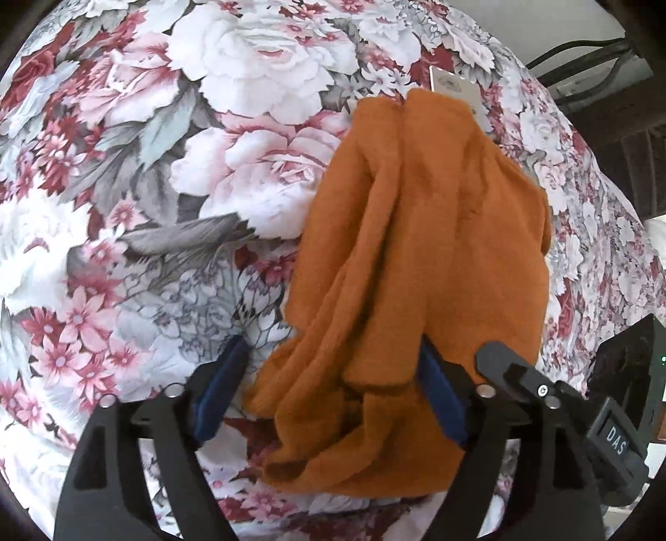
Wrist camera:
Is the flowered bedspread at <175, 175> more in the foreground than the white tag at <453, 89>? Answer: Yes.
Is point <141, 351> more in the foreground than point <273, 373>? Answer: Yes.
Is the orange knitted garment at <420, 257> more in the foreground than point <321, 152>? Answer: Yes.
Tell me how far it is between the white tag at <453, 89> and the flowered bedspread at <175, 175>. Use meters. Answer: Around 0.210 m.
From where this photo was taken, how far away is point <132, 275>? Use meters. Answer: Around 0.078 m.
